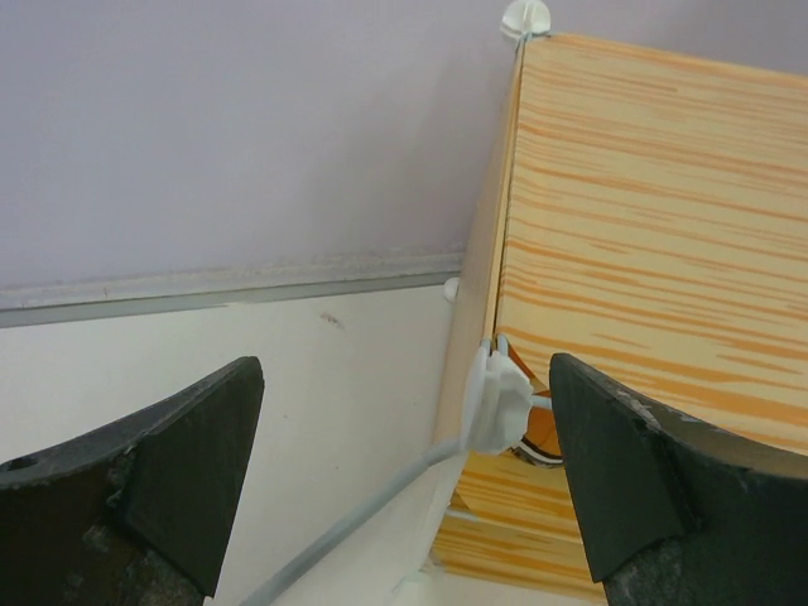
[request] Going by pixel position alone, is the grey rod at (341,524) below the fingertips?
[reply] yes
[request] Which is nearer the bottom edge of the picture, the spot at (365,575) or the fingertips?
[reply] the spot at (365,575)
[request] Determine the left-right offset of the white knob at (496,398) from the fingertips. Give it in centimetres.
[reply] 2.9 centimetres right
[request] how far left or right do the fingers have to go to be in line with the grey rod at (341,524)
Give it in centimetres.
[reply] 5.8 centimetres left
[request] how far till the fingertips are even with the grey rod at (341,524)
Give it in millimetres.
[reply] 42 millimetres
